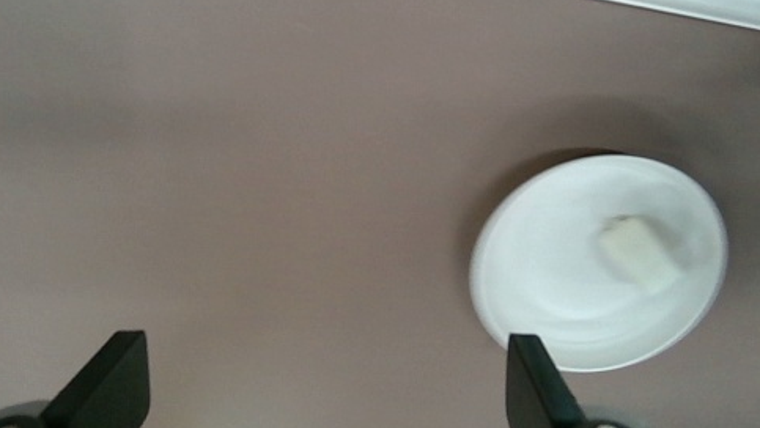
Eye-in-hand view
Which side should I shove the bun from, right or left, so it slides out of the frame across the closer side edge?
left
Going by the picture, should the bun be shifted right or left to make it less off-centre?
left
